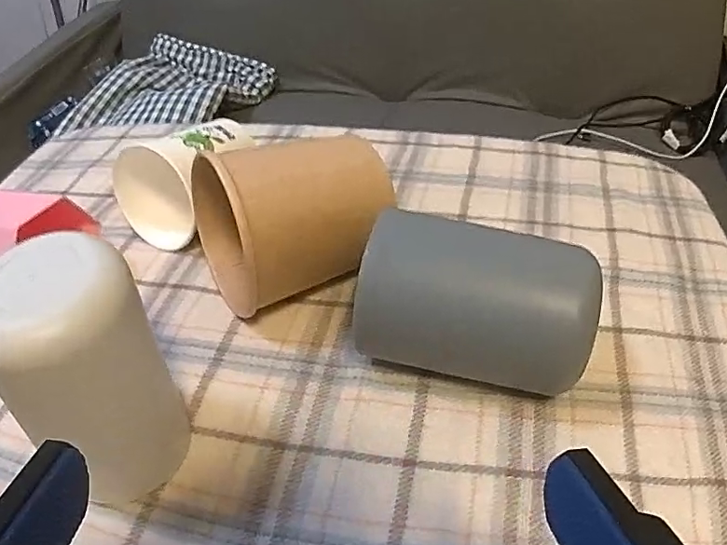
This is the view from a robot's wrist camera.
Suppose the image is rotated so its left edge becomes the top edge. Would the white cup located at (150, 174) be above or below the brown cup located at (284, 217)? above
To carry the brown cup located at (284, 217) over to the white cup located at (150, 174), should the arm head toward the right side of the frame? no
